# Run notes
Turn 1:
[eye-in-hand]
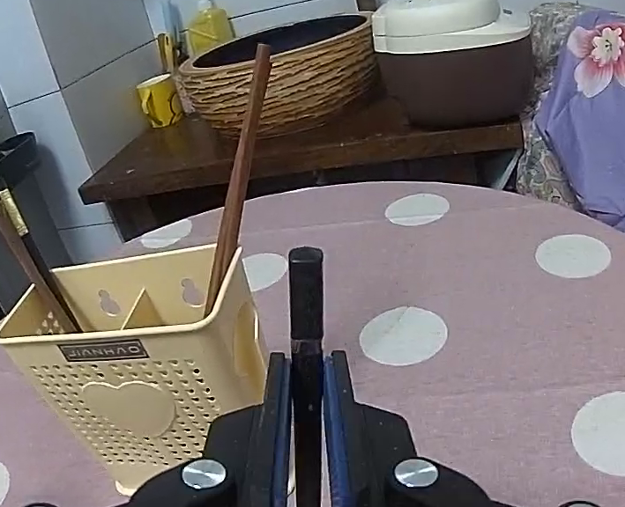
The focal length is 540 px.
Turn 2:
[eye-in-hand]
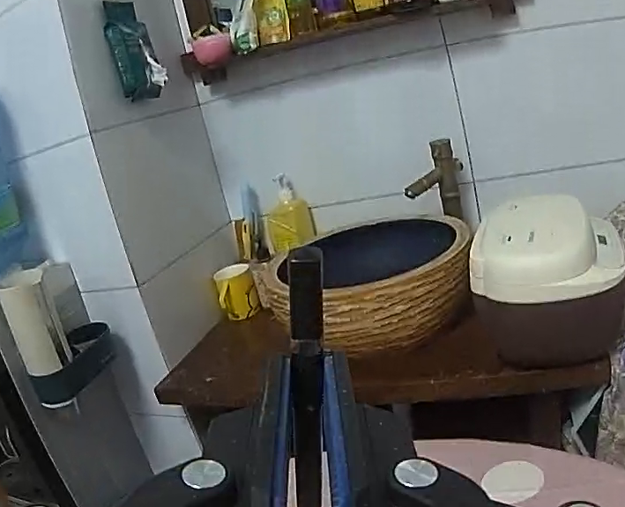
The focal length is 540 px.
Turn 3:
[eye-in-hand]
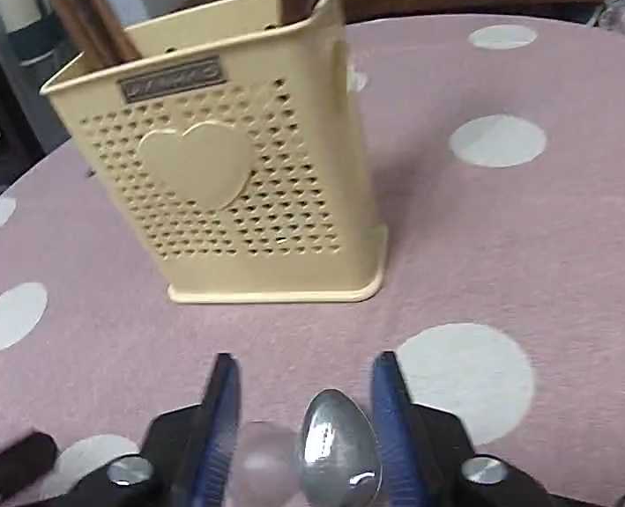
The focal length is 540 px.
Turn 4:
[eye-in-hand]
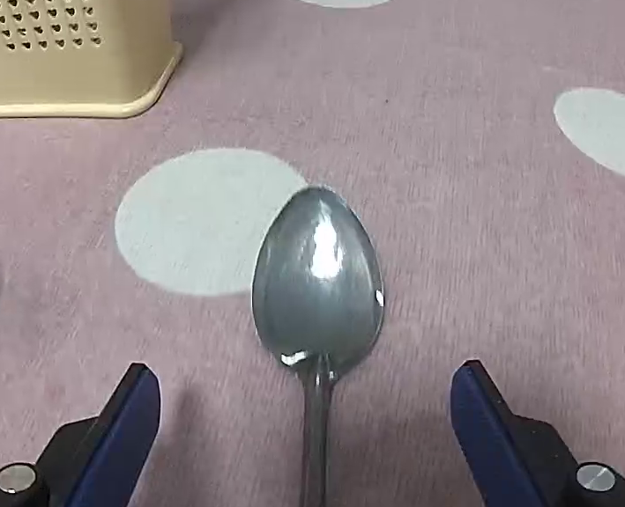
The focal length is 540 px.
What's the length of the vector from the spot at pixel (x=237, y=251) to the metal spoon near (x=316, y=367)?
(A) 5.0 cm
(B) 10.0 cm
(A)
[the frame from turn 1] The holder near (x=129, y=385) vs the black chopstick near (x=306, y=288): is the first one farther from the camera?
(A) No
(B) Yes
(B)
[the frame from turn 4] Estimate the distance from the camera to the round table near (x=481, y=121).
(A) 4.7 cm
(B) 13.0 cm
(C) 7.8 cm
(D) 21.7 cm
(D)
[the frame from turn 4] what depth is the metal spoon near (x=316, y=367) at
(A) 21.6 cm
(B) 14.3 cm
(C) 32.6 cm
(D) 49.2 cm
(B)
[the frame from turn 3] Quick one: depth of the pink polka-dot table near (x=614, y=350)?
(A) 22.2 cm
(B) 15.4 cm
(A)
